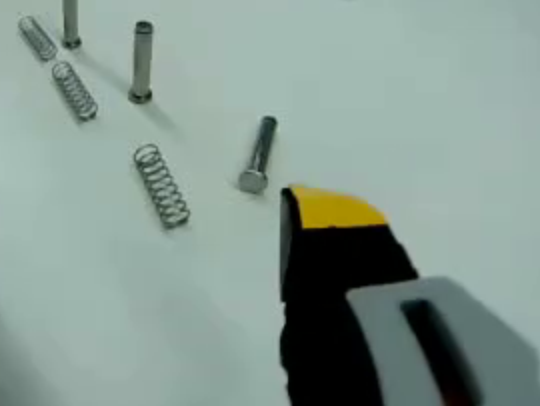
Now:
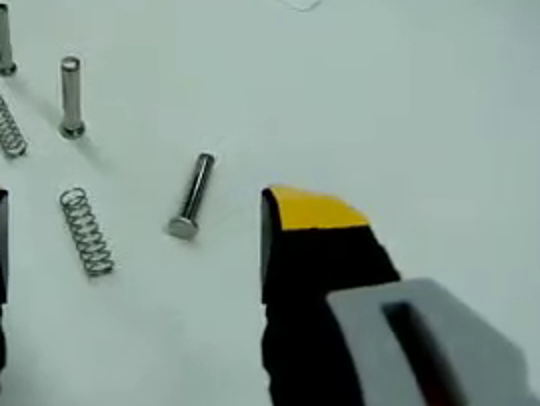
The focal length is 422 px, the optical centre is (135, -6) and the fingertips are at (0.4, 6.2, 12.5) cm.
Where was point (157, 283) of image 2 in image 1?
[225, 237]
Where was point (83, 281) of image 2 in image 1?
[158, 232]
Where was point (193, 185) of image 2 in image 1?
[258, 144]
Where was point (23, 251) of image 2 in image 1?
[90, 210]
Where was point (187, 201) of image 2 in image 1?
[253, 158]
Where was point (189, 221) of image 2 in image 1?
[259, 173]
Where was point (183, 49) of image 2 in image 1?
[238, 27]
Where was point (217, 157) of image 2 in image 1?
[278, 120]
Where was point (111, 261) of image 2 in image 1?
[187, 211]
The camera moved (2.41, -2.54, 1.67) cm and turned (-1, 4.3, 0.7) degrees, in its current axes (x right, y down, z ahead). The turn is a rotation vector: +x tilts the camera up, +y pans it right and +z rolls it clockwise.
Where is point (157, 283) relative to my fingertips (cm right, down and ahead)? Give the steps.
Same point in image 1: (225, 237)
Lens distortion: too large to triangulate
Estimated depth ≈ 17.6 cm
Right of the camera ≈ 1.1 cm
Down from the camera ≈ 14.5 cm
Offset = (right, down, depth) - fingertips = (1.1, 14.5, 17.6) - (0.4, 6.2, 12.5) = (0.7, 8.3, 5.1) cm
Between the fingers? no
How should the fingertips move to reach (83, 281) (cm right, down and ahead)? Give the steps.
Same point in image 1: (158, 232)
Lens distortion: too large to triangulate
Estimated depth ≈ 17.5 cm
Right of the camera ≈ -2.6 cm
Down from the camera ≈ 14.3 cm
Offset = (right, down, depth) - fingertips = (-2.6, 14.3, 17.5) - (0.4, 6.2, 12.5) = (-3.0, 8.1, 5.0) cm
Between the fingers? no
